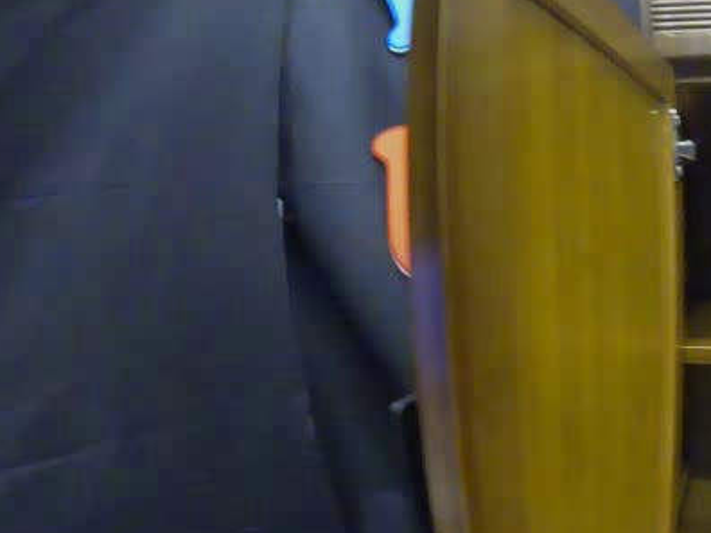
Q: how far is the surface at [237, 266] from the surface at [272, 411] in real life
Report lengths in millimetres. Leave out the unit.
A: 229
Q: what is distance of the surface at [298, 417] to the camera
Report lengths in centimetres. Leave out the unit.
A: 81.6
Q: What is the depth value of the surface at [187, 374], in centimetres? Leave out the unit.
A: 71.9
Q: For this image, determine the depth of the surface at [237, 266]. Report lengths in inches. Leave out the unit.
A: 30.5
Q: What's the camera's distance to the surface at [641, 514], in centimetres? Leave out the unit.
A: 25.9
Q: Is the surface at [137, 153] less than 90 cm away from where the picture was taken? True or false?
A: True.
